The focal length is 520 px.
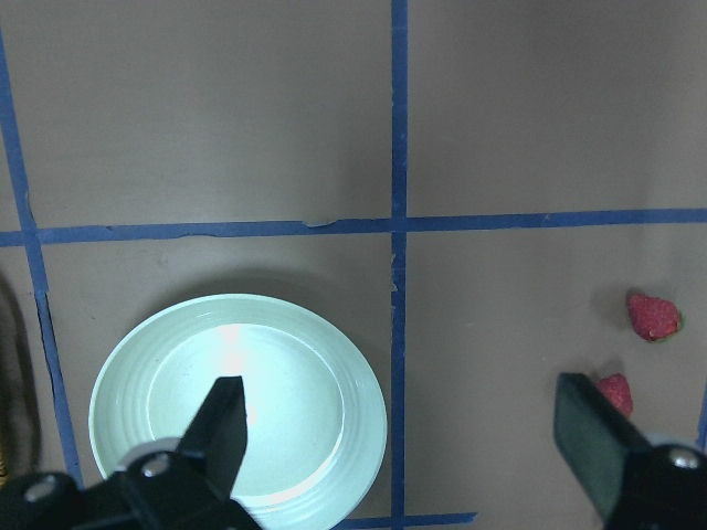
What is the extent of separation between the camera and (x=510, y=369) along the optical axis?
375 mm

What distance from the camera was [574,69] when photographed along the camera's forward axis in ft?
1.065

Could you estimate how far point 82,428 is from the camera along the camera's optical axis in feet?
1.207

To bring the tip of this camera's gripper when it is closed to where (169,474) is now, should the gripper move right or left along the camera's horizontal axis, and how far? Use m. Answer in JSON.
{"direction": "left", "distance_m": 0.048}

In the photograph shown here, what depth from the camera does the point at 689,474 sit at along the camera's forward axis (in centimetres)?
9.4

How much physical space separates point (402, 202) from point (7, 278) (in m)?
0.265

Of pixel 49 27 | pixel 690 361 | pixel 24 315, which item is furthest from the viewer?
pixel 690 361

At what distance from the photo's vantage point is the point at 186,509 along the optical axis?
0.275 ft

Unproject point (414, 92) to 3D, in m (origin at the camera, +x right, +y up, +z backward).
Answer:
(0.033, 0.107, -0.323)

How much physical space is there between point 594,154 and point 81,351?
0.370 m

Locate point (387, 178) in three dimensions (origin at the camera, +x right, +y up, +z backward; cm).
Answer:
(1.6, 5.5, -33.5)

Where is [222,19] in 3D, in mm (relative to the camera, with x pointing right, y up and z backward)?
(-83, 145, -306)

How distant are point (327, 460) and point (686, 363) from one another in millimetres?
276

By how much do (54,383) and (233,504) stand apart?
0.339 m

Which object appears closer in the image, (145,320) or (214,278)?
(145,320)

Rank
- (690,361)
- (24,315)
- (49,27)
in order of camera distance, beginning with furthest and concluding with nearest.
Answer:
(690,361) > (24,315) > (49,27)

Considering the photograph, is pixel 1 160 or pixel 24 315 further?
pixel 24 315

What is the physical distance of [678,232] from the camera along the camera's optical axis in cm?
35.6

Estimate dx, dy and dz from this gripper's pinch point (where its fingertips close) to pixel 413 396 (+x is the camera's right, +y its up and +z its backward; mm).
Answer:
(26, -59, -217)

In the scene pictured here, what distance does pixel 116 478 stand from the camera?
99 mm

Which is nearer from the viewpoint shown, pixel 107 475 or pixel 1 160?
pixel 1 160

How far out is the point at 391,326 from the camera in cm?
36.1

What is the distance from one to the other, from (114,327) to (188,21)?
0.203 m

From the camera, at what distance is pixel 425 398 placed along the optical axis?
377 mm

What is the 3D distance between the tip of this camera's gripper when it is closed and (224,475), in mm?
59

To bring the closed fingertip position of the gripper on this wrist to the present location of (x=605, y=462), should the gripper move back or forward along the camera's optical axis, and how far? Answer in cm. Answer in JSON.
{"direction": "back", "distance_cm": 4.5}

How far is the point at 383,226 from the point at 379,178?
32 mm
